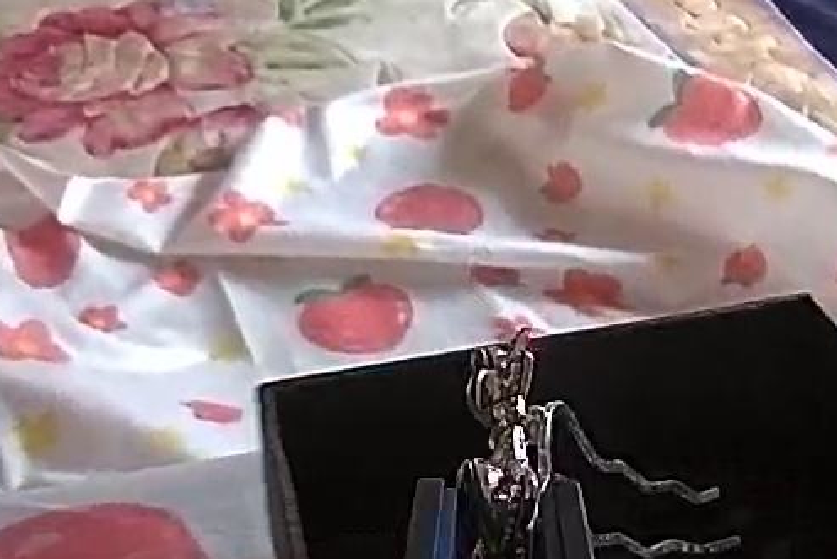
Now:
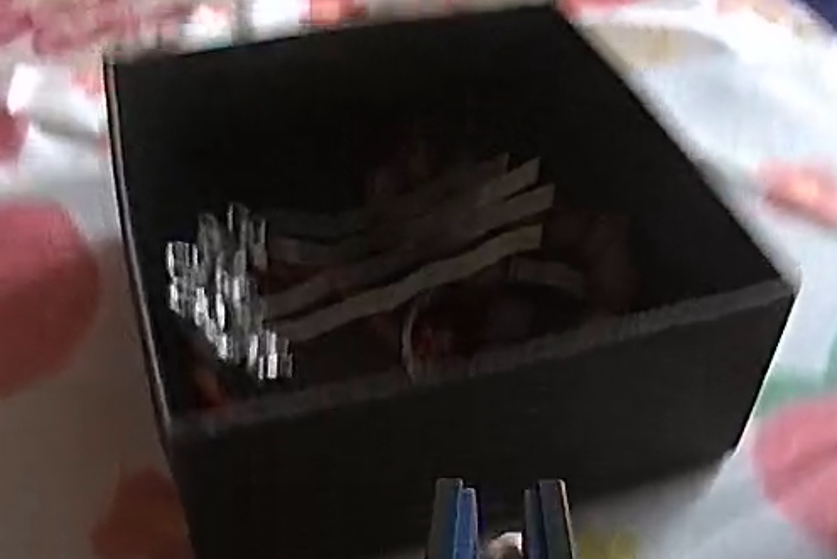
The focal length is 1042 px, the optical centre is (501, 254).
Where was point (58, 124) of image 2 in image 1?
[112, 241]
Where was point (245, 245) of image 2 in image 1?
out of view
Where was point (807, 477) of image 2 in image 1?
out of view
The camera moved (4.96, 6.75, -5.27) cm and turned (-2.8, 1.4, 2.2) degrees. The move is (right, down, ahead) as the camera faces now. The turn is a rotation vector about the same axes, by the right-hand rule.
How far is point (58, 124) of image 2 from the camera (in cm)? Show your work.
Same point in image 1: (112, 241)
Lens distortion: too large to triangulate
Depth by eye ~ 75.1 cm
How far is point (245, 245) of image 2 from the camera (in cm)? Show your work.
Same point in image 1: out of view, so can't triangulate
Depth by eye ~ 27.0 cm
